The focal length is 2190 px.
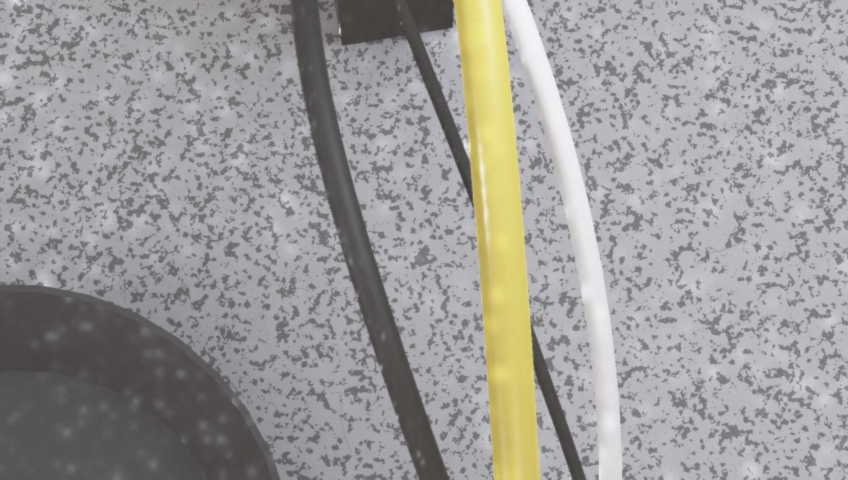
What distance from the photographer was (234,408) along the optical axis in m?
0.886

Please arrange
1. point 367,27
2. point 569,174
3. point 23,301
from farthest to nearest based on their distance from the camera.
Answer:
point 367,27 → point 23,301 → point 569,174

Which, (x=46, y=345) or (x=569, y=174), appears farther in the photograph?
(x=46, y=345)

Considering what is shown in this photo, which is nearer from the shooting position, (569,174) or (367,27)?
(569,174)

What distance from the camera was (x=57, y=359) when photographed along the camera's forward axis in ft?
3.033

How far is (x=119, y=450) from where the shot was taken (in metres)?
0.921

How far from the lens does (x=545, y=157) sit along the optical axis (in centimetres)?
96.3

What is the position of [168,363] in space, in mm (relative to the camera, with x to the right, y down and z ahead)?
(-105, 51, 901)

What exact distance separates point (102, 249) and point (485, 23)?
0.364 metres

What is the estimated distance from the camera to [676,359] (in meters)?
0.937

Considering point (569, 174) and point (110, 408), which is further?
point (110, 408)

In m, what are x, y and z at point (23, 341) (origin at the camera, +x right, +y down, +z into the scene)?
(-0.168, 0.043, 0.919)

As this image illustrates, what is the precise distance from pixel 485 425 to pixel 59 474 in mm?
180

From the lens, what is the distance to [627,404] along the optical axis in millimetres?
931

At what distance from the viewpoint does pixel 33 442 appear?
0.922m

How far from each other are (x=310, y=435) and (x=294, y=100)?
151 millimetres

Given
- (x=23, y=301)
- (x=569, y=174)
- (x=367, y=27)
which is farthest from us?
(x=367, y=27)

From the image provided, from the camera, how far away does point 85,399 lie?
0.928 meters

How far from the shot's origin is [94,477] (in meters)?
0.918

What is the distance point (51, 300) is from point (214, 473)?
99mm

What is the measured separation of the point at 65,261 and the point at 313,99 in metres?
0.296

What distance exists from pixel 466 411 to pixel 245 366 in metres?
0.096

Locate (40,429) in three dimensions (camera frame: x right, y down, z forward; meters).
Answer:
(-0.162, 0.080, 0.924)
